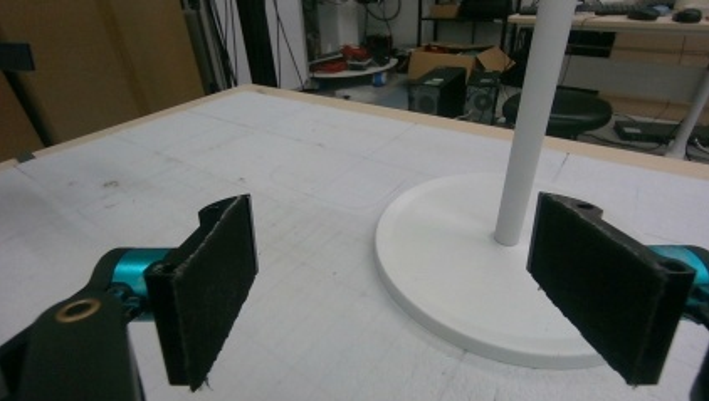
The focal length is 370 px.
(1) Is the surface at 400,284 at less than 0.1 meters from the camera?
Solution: no
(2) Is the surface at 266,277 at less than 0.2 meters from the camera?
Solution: no
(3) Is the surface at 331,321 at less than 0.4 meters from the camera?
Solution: yes
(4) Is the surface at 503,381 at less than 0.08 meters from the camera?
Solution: no
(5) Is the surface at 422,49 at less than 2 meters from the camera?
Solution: no
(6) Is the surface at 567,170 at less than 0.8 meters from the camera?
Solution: yes
